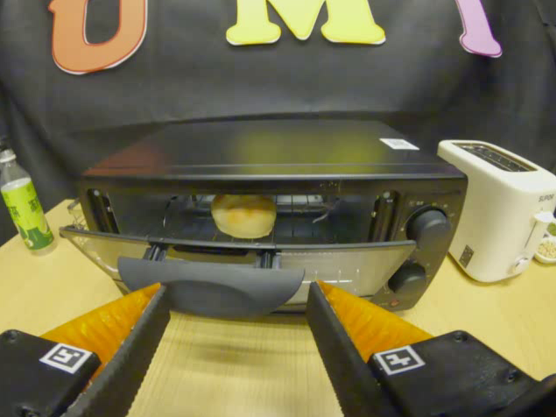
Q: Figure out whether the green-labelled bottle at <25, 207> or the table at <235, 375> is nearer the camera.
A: table
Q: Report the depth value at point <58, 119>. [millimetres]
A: 500
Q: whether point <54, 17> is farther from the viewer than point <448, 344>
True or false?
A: true
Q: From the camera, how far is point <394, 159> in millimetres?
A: 220
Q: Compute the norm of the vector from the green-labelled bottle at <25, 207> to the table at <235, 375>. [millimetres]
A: 412
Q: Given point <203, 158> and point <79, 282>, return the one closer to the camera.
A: point <203, 158>
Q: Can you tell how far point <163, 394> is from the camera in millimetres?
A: 191
